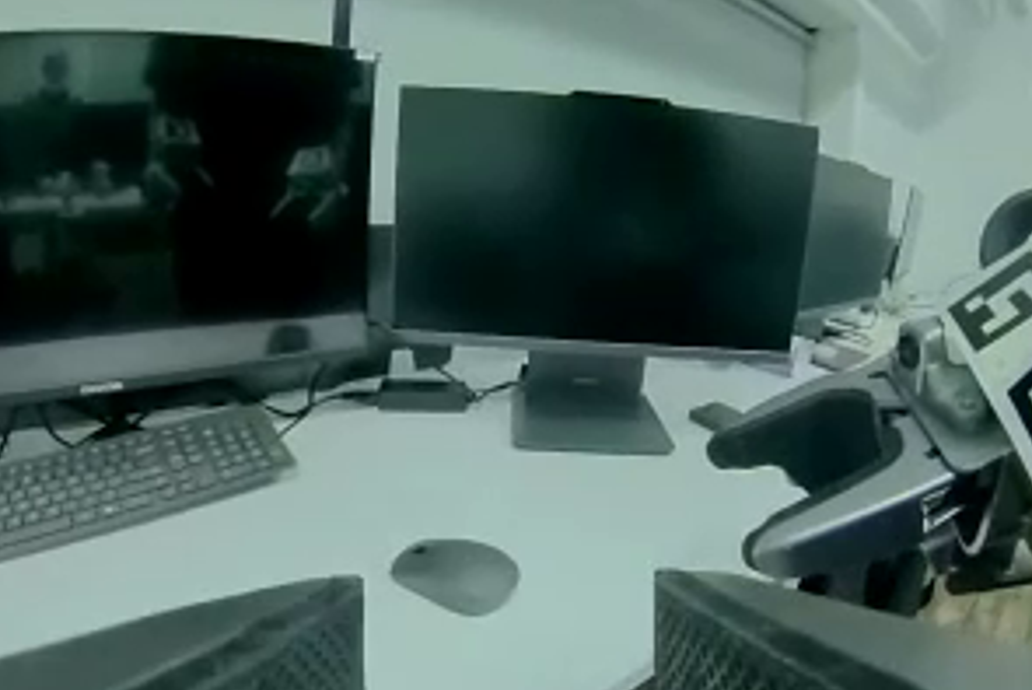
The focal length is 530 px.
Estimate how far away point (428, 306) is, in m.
0.669
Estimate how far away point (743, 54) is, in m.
1.572
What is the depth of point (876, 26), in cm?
171.6
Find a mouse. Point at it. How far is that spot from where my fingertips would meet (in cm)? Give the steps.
Where the fingertips would meet: at (552, 562), depth ≈ 11.0 cm
Mouse: at (460, 576), depth ≈ 41.5 cm
Ahead = object depth − fingertip depth = 41.5 − 11.0 = 30.5 cm
Right of the fingertips ≈ -5.5 cm
Down from the fingertips ≈ 16.2 cm
Total distance = √(ahead² + right² + down²) = √(30.5² + (-5.5)² + 16.2²) = 35.0 cm
